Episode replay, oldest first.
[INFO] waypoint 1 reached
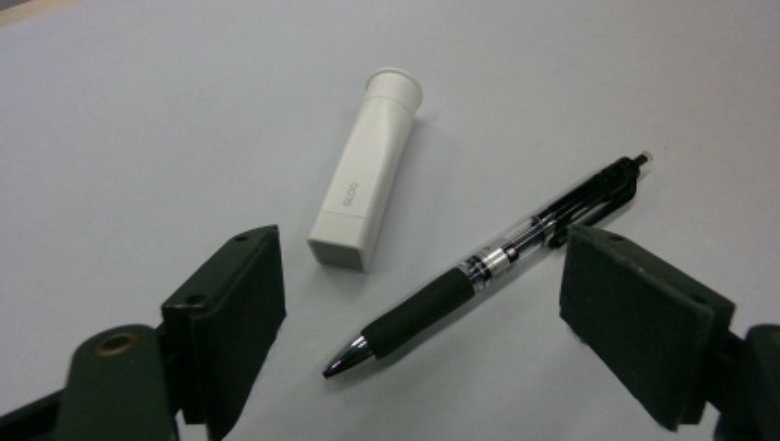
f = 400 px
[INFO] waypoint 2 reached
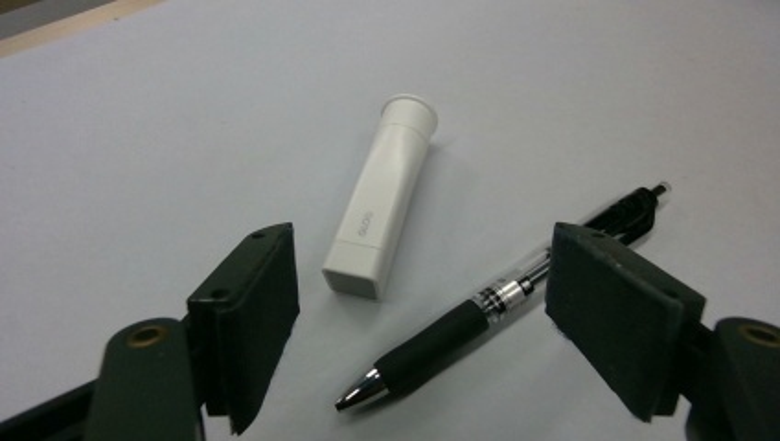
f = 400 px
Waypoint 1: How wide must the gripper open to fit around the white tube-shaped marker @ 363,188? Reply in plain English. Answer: In reality, the white tube-shaped marker @ 363,188 is 0.02 m wide.
